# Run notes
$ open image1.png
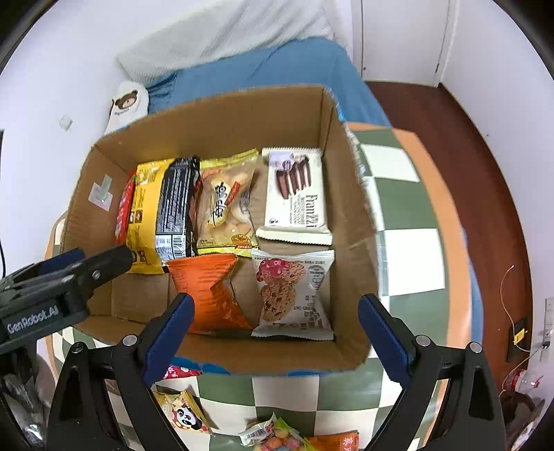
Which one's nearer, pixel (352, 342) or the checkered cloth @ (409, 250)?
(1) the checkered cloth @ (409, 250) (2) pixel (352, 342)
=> 2
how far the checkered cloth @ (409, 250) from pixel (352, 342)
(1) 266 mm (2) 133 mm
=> 2
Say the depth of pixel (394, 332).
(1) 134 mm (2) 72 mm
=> 2
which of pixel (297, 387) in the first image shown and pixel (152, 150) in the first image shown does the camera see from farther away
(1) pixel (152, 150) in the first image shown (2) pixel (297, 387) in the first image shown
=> 1
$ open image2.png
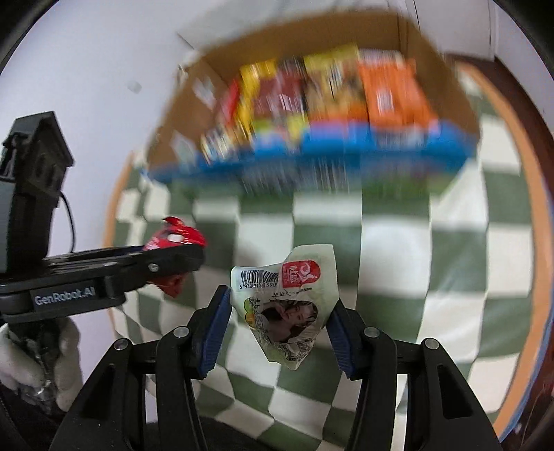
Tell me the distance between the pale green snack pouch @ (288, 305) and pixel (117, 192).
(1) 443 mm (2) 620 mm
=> 2
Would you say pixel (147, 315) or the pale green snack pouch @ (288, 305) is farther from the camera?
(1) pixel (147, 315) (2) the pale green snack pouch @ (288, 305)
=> 1
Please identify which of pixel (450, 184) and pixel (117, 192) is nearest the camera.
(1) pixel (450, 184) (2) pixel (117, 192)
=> 1
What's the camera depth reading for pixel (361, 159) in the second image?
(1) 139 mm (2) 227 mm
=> 1
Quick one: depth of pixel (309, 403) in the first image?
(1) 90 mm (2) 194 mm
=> 2
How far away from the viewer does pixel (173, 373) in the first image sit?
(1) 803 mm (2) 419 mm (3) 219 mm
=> 3
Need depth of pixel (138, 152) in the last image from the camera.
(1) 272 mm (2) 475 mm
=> 2
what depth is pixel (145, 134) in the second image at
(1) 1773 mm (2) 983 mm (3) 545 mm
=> 2
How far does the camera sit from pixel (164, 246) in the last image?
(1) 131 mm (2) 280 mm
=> 1
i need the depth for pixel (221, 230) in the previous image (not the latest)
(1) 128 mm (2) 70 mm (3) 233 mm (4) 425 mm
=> 3
